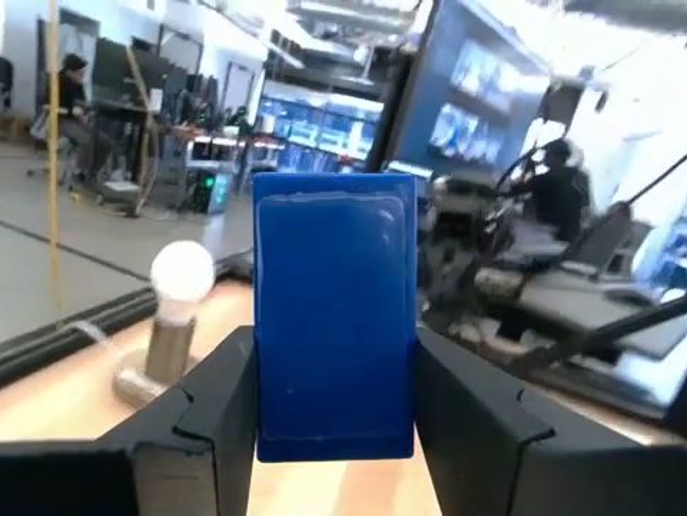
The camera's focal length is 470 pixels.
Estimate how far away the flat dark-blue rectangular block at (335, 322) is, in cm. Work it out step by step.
True size ≈ 6.0 cm
Edge pixels: (335, 174), (335, 459)
Size in pixels = 459 - 174 = 285 px
Distance = focal length × true size / size in pixels = 470 × 6.0 / 285 = 9.9 cm
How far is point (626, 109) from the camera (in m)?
3.674
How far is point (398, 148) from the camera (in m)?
1.119
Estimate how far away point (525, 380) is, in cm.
72.7
